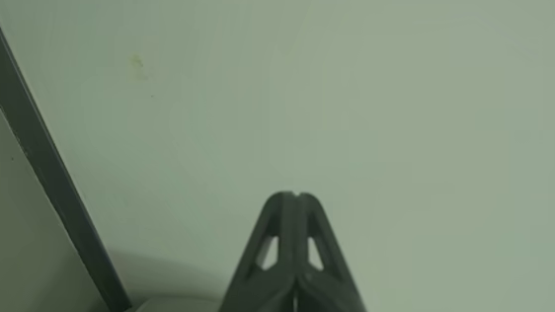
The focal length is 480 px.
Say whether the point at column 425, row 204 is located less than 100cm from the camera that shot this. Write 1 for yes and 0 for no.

1

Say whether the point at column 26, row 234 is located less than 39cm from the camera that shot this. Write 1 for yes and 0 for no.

0

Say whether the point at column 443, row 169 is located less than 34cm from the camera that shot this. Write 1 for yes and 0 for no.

0

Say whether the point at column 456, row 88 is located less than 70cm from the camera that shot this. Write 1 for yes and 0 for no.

1

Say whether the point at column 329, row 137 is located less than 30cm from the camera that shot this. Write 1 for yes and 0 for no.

0

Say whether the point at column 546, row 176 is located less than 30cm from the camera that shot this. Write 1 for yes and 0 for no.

0

